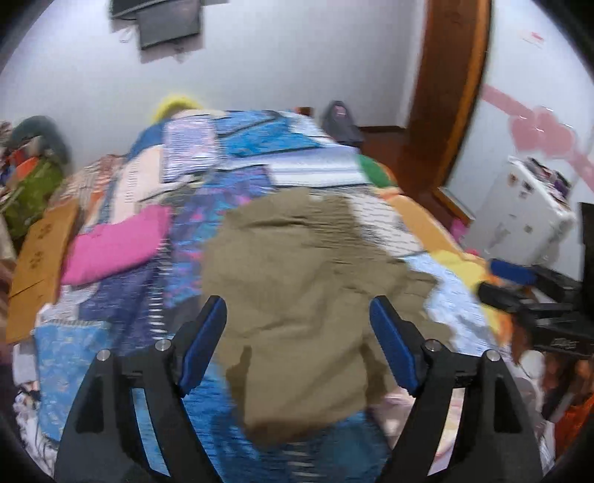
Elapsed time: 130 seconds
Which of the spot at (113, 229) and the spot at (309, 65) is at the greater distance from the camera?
The spot at (309, 65)
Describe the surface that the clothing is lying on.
The clothing is lying on a bed-like surface covered with a colorful patchwork fabric.
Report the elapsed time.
130 seconds
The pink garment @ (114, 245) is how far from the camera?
34.1 cm
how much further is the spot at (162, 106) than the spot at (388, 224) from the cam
70.6 cm
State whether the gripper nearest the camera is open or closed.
The gripper is open, with its two fingers spread apart.
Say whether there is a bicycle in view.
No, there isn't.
